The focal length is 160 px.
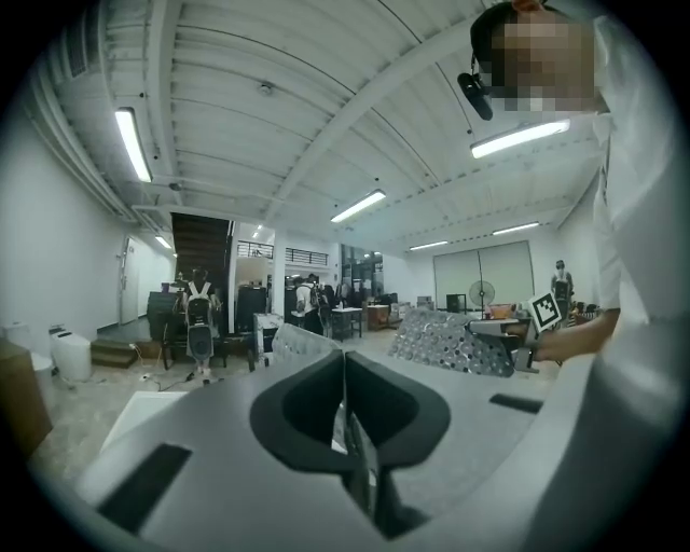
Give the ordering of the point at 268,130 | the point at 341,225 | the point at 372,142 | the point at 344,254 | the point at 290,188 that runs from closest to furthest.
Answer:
the point at 268,130 → the point at 372,142 → the point at 290,188 → the point at 341,225 → the point at 344,254

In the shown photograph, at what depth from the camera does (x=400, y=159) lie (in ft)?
6.021

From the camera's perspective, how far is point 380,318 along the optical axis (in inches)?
205.33

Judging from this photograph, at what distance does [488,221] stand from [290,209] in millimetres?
4758

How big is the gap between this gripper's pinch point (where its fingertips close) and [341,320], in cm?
424.4

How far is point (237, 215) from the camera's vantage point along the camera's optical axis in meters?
2.833

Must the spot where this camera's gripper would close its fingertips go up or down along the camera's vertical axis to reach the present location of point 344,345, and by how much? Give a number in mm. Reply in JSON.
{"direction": "down", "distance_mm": 1655}

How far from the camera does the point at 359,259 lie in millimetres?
5867

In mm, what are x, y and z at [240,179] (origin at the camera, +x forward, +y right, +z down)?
(2073, -1620, -1454)

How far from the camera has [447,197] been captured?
103.64 inches

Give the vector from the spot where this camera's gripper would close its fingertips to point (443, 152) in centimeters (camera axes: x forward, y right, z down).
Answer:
(150.2, 125.6, -159.8)

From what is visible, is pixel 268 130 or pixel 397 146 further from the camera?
pixel 397 146

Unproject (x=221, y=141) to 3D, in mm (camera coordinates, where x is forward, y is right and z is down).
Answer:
(1316, -1453, -1544)

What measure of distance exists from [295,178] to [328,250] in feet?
12.944

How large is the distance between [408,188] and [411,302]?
14.185ft

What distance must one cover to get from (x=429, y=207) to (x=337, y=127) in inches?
101.81

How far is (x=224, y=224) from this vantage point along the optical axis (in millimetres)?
3121

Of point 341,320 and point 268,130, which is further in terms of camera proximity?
point 341,320

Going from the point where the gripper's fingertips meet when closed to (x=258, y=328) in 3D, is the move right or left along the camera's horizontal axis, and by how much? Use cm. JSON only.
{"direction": "left", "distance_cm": 148.5}

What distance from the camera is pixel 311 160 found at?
1658 millimetres

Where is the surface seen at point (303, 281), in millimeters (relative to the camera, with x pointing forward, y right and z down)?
(3265, -853, 191)

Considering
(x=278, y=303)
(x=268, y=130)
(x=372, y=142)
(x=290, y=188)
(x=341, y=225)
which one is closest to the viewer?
(x=268, y=130)

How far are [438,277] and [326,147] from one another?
572.7 centimetres

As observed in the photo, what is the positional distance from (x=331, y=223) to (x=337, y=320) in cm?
254.1

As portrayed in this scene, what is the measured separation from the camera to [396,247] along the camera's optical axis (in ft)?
16.645

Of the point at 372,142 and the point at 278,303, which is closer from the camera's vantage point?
the point at 372,142

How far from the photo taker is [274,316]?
8.799 feet
